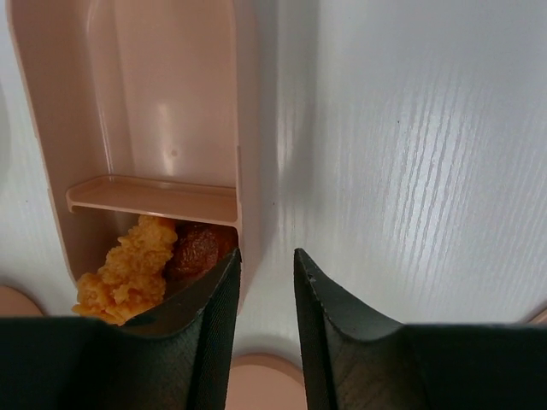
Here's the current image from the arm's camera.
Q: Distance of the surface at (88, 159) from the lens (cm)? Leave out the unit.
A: 18.6
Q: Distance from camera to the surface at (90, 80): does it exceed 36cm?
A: no
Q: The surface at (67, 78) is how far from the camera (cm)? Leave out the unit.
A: 17.1
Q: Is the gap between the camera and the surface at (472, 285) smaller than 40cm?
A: yes
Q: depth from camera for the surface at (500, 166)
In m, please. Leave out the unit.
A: 0.159
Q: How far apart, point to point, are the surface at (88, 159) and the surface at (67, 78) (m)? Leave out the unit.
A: 0.043
